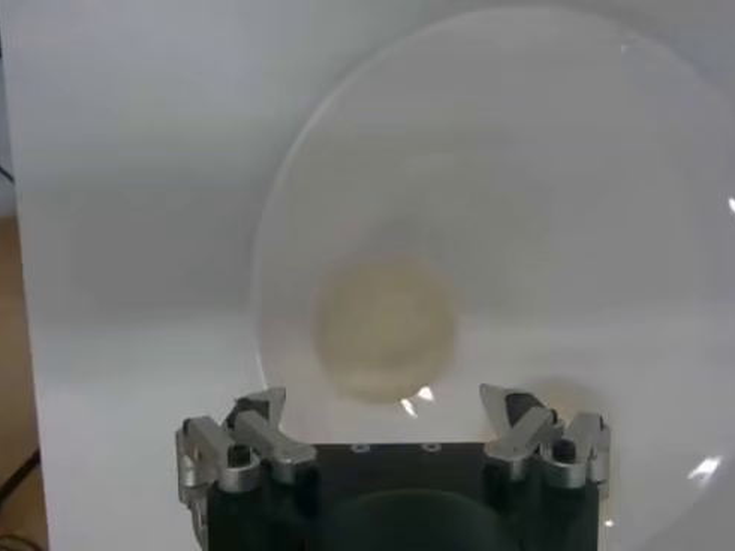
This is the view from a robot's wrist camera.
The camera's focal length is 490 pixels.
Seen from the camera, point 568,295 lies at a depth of 0.293m.
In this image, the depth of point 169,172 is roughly 0.271m.
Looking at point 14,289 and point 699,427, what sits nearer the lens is point 699,427.
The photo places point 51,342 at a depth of 0.267m.
